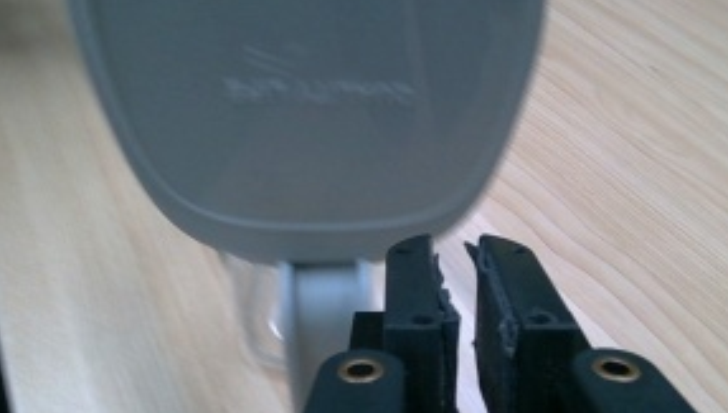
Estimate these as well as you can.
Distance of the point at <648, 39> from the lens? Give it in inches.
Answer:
16.7 in.
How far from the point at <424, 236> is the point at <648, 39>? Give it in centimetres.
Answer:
39.5 cm.
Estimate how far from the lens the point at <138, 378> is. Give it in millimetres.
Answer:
214 mm.
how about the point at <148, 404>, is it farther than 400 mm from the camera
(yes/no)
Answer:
No.
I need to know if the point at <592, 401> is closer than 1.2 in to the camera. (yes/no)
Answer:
No.
